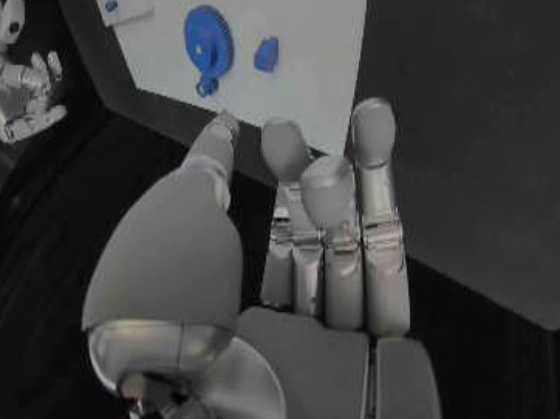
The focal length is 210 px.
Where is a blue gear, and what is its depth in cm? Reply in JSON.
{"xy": [208, 40], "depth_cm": 15.5}
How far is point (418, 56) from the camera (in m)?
0.094
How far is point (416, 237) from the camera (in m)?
0.166
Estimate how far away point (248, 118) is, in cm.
19.7
